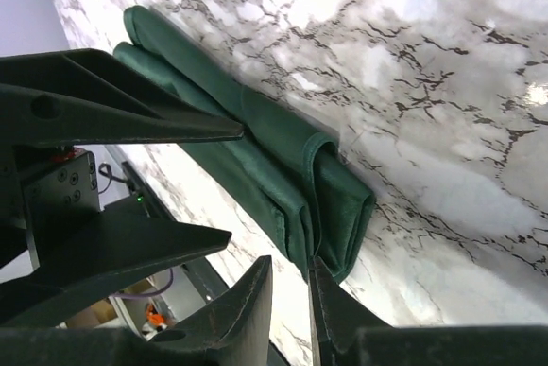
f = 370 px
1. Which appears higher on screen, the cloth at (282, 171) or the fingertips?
The cloth at (282, 171)
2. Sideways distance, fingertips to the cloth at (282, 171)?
Left 0.2 in
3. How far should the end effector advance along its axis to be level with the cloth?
2.1 in
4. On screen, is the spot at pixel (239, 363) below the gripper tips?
Yes
